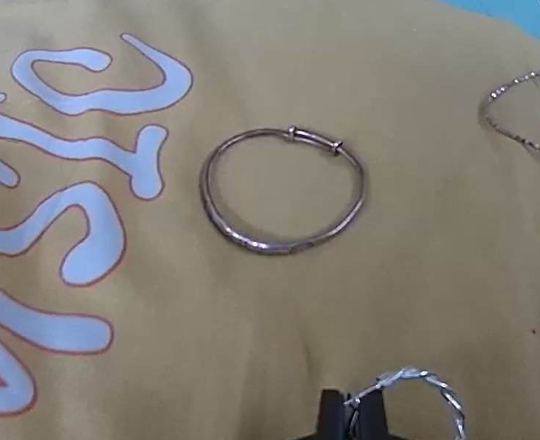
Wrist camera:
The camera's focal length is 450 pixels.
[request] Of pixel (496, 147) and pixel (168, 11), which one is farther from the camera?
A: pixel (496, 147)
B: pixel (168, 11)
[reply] B
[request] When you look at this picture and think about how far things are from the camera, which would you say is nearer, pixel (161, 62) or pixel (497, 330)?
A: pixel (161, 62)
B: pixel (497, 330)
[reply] B
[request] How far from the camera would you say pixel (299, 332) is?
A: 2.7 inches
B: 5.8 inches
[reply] B
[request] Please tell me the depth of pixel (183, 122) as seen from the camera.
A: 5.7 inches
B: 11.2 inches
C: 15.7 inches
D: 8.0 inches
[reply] D
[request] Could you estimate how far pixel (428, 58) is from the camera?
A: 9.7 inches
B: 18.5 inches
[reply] A
